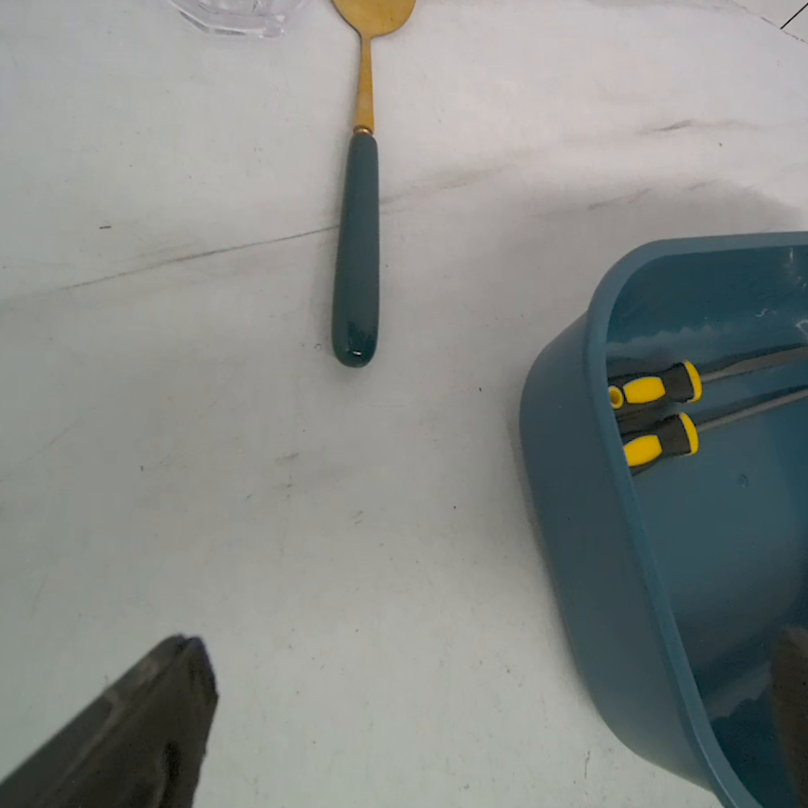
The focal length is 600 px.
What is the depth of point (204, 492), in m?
0.169
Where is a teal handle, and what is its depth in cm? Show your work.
Position in the image: (358, 228)
Edge pixels: (352, 366), (365, 132)
Size in the image = sqrt((365 - 352)**2 + (366 - 132)**2) = 234 px
True size ~ 8.5 cm
Distance = focal length * true size / size in the image = 600 * 8.5 / 234 = 21.8 cm
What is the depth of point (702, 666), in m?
0.223
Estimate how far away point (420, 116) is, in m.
0.253
